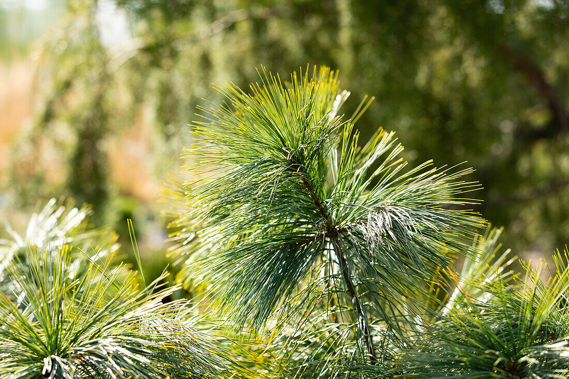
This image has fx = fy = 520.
Prompt: Quick check: how far is the lower branch at (355,298) from the conifer sprig at (314,211), in inches? Digits only.
Response: 3.3

Prompt: Depth to the conifer sprig at (314,211), please. In inches, please. Digits only.
Response: 18.7

Prompt: Give your best guess for how wide the conifer sprig at (314,211) is. In inches, please. Digits only.
Response: 9.9

